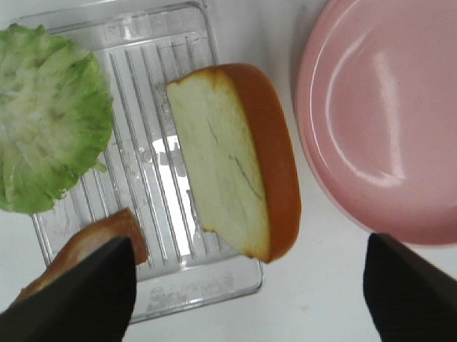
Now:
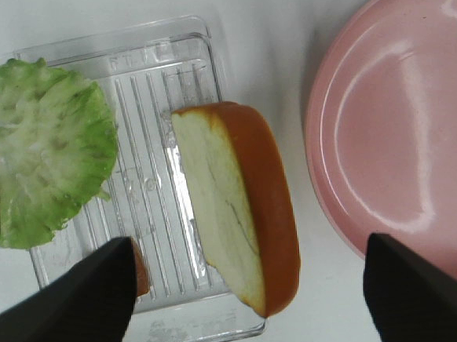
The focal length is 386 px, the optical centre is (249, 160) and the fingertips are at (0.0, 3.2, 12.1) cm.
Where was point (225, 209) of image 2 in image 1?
[227, 165]
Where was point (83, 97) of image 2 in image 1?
[80, 68]
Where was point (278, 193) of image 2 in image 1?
[281, 141]
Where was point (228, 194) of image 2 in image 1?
[231, 148]
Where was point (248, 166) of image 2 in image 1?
[254, 116]
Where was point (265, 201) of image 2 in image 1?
[270, 148]
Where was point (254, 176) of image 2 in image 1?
[260, 125]
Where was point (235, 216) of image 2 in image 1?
[239, 168]
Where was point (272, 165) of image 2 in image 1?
[275, 116]
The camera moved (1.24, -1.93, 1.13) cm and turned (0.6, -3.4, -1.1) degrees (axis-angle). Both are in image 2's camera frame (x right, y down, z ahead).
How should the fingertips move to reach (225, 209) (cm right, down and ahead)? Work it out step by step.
In image 1: (227, 165)
Lens distortion: small
With the camera's turn undone = (227, 165) rotated by (-0.6, 3.4, 1.1) degrees = (250, 169)
Disparity in y = 169 - 209 = -40 px
Pixels from centre = 169 - 160 = 9 px
Depth = (focal length * move down - pixels from centre * move ahead) / disparity = (386 * (-1.93) - 9 * 1.13) / (-40) = (-744.98 - 10.17) / (-40) = -755.15 / (-40) = 18.9 cm
Right of the camera = (x - centre x) * depth / focal length = (225 - 249) * 18.9 / 386 = -1.2 cm
Down from the camera = (y - centre y) * depth / focal length = (209 - 160) * 18.9 / 386 = 2.4 cm
Offset = (right, down, depth) - fingertips = (-1.2, 2.4, 18.9) - (0.0, 3.2, 12.1) = (-1.2, -0.8, 6.8) cm
Between the fingers? no
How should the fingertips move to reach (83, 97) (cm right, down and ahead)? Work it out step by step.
In image 1: (80, 68)
Lens distortion: small
With the camera's turn undone = (80, 68) rotated by (-0.6, 3.4, 1.1) degrees = (109, 71)
Disparity in x = 109 - 83 = 26 px
Pixels from centre = 109 - 249 = -140 px
Depth = (focal length * move right - pixels from centre * move ahead) / disparity = (386 * 1.24 - (-140) * 1.13) / 26 = (478.64 - (-158.2)) / 26 = 636.84 / 26 = 24.5 cm
Right of the camera = (x - centre x) * depth / focal length = (83 - 249) * 24.5 / 386 = -10.5 cm
Down from the camera = (y - centre y) * depth / focal length = (97 - 160) * 24.5 / 386 = -4.0 cm
Offset = (right, down, depth) - fingertips = (-10.5, -4.0, 24.5) - (0.0, 3.2, 12.1) = (-10.5, -7.2, 12.4) cm
Between the fingers? no
